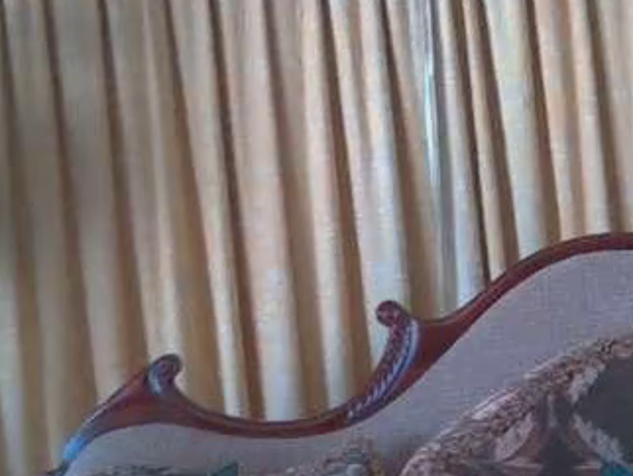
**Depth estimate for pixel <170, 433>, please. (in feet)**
About 6.0 ft.

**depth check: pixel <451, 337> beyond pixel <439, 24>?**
Nope.

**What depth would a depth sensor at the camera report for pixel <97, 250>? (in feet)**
About 8.2 ft.

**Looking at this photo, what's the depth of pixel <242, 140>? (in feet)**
About 8.0 ft.

